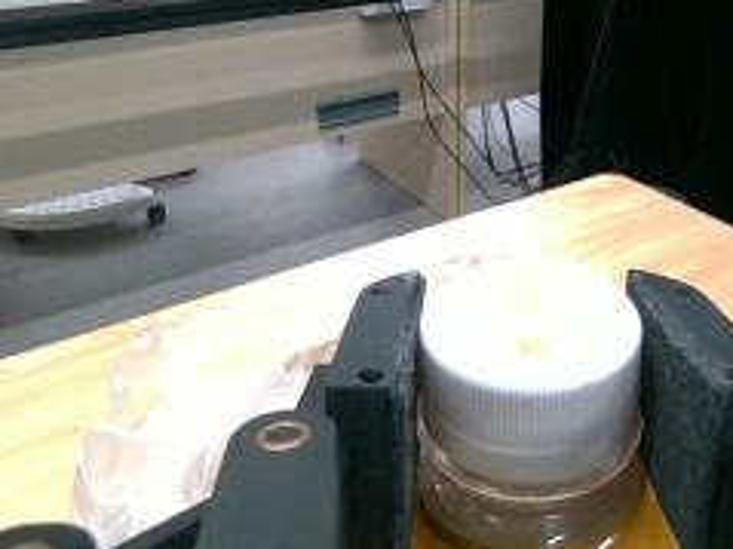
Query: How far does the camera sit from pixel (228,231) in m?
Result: Roughly 1.9 m from the viewpoint.
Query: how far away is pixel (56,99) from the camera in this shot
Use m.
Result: 1.3 m or so.
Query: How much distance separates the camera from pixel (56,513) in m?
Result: Its depth is about 0.4 m.
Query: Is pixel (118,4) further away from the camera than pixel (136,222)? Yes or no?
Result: No
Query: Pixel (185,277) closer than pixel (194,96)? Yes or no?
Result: No
